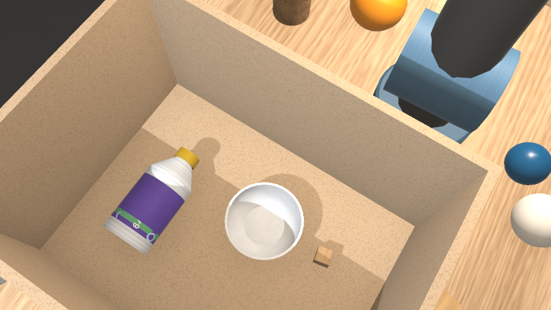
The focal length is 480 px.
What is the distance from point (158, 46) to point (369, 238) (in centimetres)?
35.6

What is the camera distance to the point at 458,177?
44.9 centimetres

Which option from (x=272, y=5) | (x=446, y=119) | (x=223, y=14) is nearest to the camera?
(x=223, y=14)

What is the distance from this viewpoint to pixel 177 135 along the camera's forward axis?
653mm

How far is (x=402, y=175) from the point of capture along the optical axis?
51.3cm

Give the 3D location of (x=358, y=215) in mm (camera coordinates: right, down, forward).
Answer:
(108, 79, 617)

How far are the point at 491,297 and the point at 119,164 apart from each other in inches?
19.85

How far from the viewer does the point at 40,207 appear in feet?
1.78

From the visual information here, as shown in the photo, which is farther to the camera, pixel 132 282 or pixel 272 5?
pixel 272 5

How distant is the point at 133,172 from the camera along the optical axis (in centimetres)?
63.2

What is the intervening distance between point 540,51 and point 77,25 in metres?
1.60

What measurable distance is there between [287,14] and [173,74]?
7.48 inches

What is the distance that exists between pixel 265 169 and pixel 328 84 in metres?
0.22

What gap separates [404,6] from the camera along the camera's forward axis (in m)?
0.68

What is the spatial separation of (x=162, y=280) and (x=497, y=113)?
0.51 m

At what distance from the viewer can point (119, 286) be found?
1.900 feet

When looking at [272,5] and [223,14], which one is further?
[272,5]

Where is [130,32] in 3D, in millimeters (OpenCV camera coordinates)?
(-157, -133, 516)

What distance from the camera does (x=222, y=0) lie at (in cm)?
74.0

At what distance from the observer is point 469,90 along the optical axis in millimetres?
523

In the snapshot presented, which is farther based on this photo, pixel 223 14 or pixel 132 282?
pixel 132 282

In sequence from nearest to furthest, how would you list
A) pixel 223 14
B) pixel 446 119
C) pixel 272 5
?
pixel 223 14 < pixel 446 119 < pixel 272 5

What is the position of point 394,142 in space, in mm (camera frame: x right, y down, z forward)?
(117, -12, 464)
